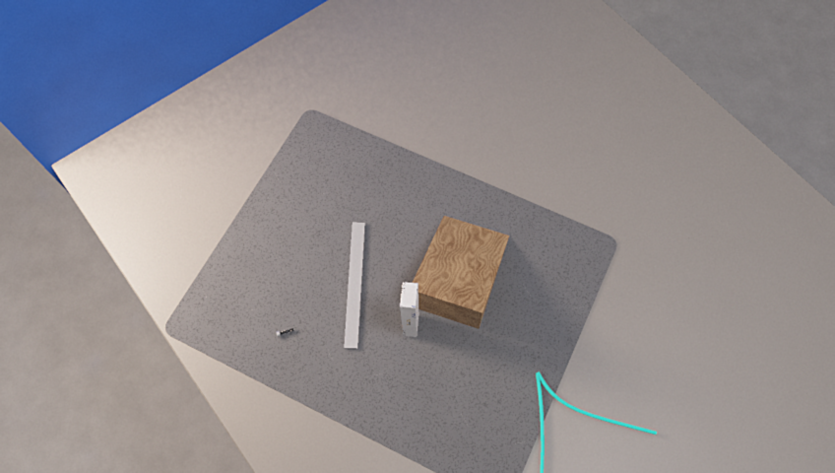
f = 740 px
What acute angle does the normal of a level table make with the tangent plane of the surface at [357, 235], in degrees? 89°
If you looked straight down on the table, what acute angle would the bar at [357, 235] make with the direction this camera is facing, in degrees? 3°
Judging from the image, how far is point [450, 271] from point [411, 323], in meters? 0.10 m
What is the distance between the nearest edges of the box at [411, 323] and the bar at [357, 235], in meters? 0.07 m
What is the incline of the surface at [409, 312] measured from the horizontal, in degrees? 90°
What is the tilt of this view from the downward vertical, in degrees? 24°
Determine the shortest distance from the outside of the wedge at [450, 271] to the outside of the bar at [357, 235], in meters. 0.07 m
